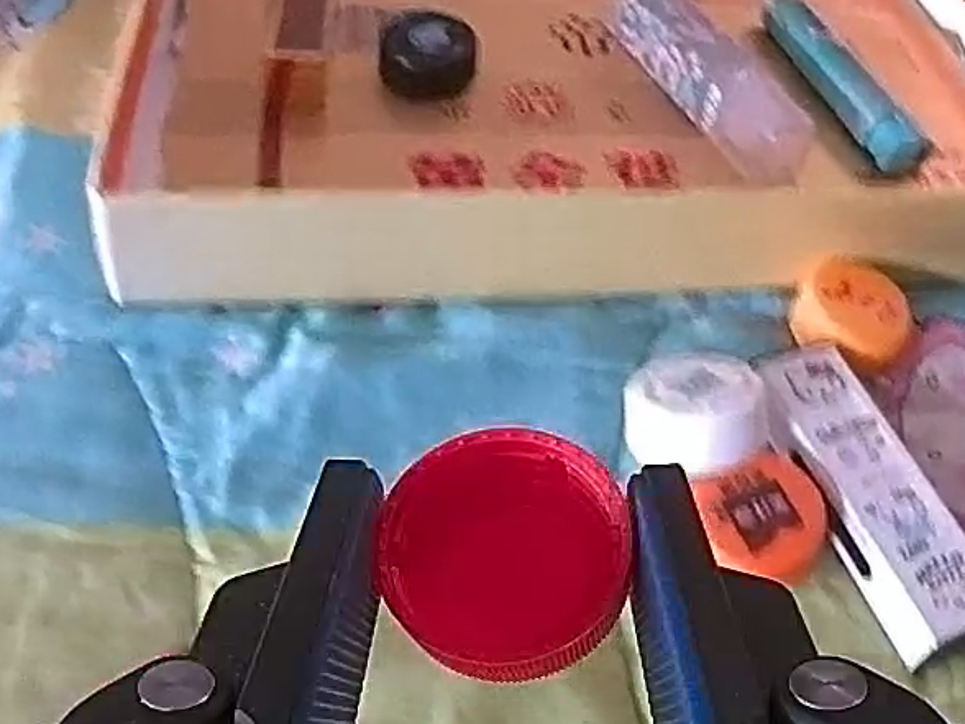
### Is `depth(the ridged red cap at (507, 529)) - depth(the orange cap at (844, 307))` negative or positive?
negative

### Someone behind the camera has a finger on the ridged red cap at (507, 529). Should I tell them to slide it right or left to reach the orange cap at (844, 307)?
right

### If the robot clears objects from right to left in the image, which does it pick first, the orange cap at (844, 307) or the white cap at (690, 411)?
the orange cap

### Which has less clearance from the photo's top edge, the ridged red cap at (507, 529) or the orange cap at (844, 307)?
the orange cap

### In a mirrored, selfie-style preview of this shot, which way from the white cap at (690, 411) is the ridged red cap at (507, 529): left or right?
right

